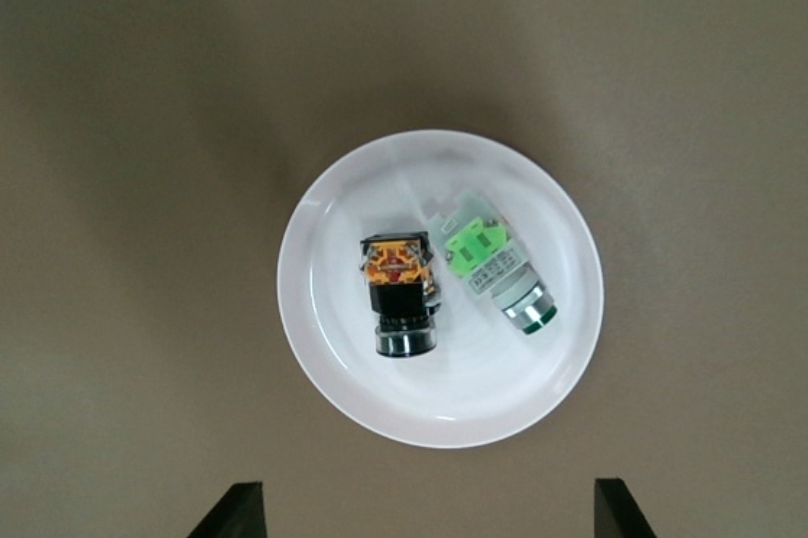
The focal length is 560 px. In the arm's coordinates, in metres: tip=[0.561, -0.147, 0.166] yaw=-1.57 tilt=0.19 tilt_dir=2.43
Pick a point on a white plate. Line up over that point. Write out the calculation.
White plate: at (489, 381)
Where the gripper would land: (479, 315)
Gap right in the image ≈ 0.006 m
Gap up in the image ≈ -0.041 m
Image right, in the arm's axes = (cos(yaw), sin(yaw)) = (cos(-1.57), sin(-1.57)) = (0.001, -1.000)
Image up, in the arm's axes = (-sin(yaw), cos(yaw)) = (1.000, 0.001)
Move = gap right × image right + gap up × image up = 0.006 × (0.001, -1.000) + (-0.041) × (1.000, 0.001) = (-0.041, -0.006) m
Target = tip + move = (0.561, -0.147) + (-0.041, -0.006) = (0.520, -0.153) m
Distance to move = √((-0.041)² + (-0.006)²) = 0.041 m
Lined up before the move (within 0.02 m)? 0.041 ≥ 0.02, so no
